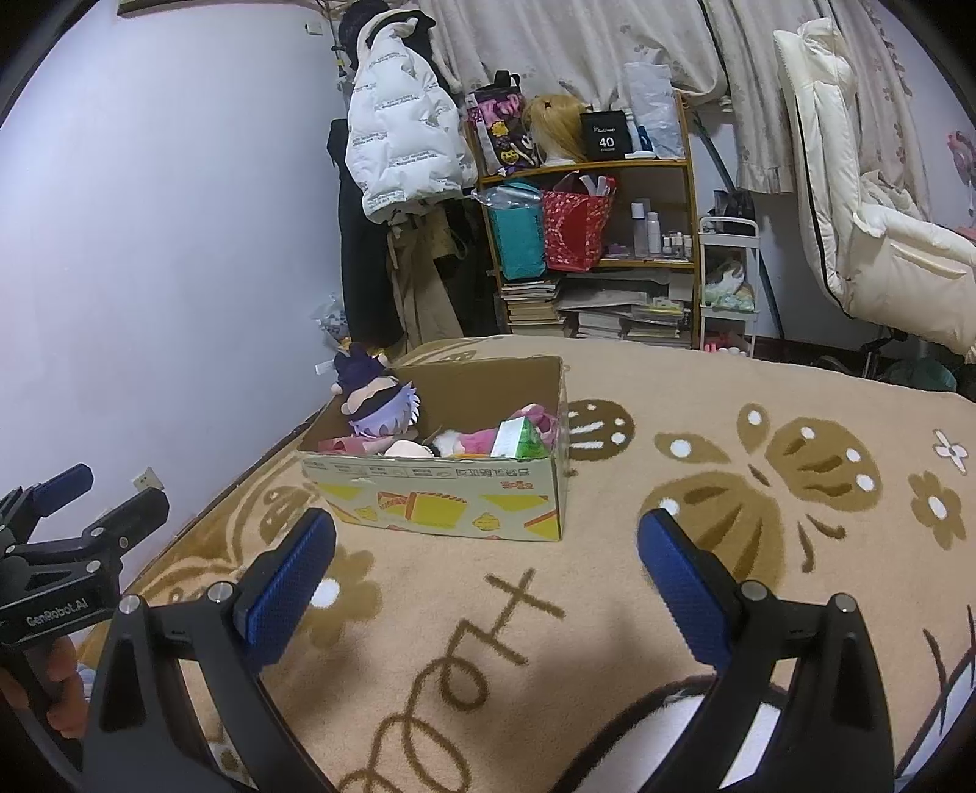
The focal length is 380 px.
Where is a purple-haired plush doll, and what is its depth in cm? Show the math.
Position in the image: (381, 405)
Endpoints: (341, 410), (396, 377)
Apparent size = √((396 − 341)² + (410 − 377)²) = 64 px
Physical size ≈ 7.2 cm
Distance from the camera = focal length × physical size / apparent size = 380 × 7.2 / 64 = 42.8 cm
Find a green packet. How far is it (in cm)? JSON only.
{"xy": [516, 441], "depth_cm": 29.1}
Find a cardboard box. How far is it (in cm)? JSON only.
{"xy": [496, 499], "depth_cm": 30.0}
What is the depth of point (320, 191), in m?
1.18
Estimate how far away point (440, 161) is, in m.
0.87
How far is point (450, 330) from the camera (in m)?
1.35
